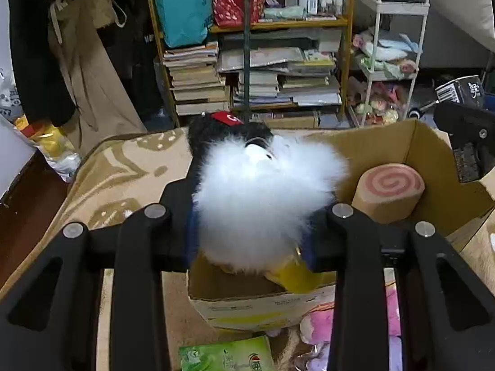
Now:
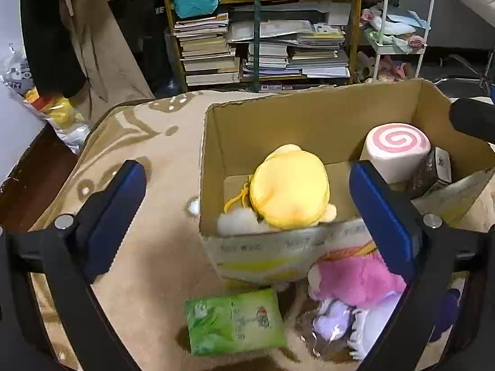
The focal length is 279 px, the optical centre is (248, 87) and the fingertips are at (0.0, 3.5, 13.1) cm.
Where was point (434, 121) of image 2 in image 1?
[428, 161]
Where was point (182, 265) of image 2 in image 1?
[174, 311]
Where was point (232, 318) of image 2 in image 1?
[225, 364]
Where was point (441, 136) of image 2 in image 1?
[435, 177]
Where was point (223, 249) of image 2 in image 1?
[213, 309]
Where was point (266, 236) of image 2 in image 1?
[256, 299]
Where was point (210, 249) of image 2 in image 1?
[200, 308]
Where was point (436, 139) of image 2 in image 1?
[430, 179]
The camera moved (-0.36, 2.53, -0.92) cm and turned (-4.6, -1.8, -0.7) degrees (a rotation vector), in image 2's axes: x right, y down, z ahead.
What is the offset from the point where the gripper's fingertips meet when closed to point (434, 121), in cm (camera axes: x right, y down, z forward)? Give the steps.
In image 1: (428, 161)
Lens distortion: too large to triangulate
Depth ~ 25.6 cm
Right of the camera ~ 20.6 cm
Down from the camera ~ 3.7 cm
From the fingertips = (right, down, depth) - fingertips = (20.6, 3.7, 25.6) - (0.0, 3.5, 13.1) = (20.6, 0.2, 12.5) cm
Would the fingertips close on that exact spot? no
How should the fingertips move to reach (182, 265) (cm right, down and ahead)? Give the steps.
In image 1: (174, 311)
Lens distortion: too large to triangulate
Depth ~ 22.8 cm
Right of the camera ~ -6.5 cm
Down from the camera ~ 17.7 cm
From the fingertips = (right, down, depth) - fingertips = (-6.5, 17.7, 22.8) - (0.0, 3.5, 13.1) = (-6.5, 14.2, 9.7) cm
Would the fingertips close on that exact spot? no
